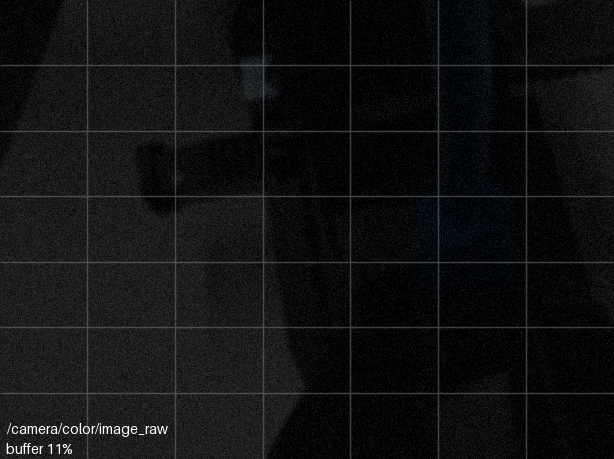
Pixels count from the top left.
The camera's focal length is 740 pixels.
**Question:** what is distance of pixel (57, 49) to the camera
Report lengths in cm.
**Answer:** 28.6 cm

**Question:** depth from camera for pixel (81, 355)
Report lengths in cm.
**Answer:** 19.9 cm

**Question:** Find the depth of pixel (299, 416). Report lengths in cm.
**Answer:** 7.1 cm

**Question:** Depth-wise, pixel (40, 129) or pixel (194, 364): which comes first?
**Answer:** pixel (194, 364)

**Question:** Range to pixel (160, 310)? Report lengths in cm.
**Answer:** 19.9 cm

